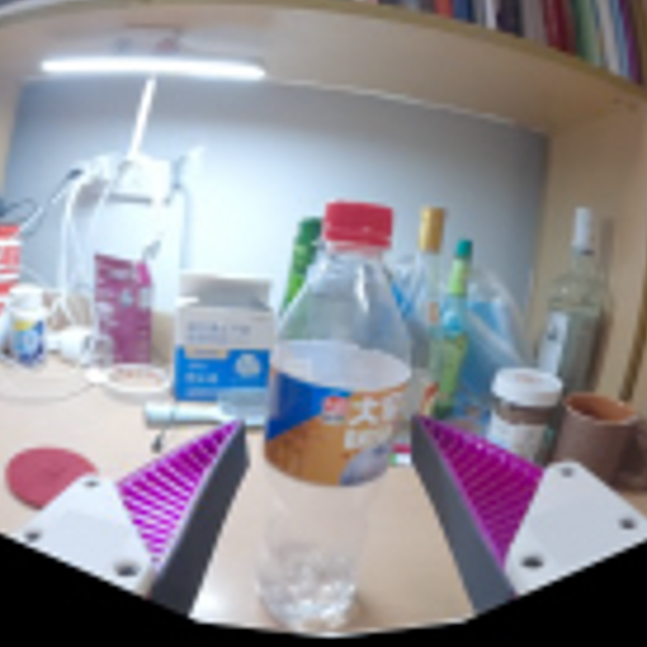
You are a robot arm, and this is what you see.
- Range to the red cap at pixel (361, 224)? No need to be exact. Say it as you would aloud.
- One hundred forty-eight millimetres.
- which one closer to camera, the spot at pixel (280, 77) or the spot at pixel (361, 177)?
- The spot at pixel (280, 77).
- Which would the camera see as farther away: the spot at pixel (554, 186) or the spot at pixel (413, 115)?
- The spot at pixel (413, 115).
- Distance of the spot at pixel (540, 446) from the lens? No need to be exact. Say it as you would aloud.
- Four hundred sixteen millimetres.
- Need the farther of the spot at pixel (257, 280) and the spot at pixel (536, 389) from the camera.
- The spot at pixel (257, 280).
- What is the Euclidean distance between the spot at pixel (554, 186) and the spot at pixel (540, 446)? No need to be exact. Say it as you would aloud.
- Four hundred forty-nine millimetres.
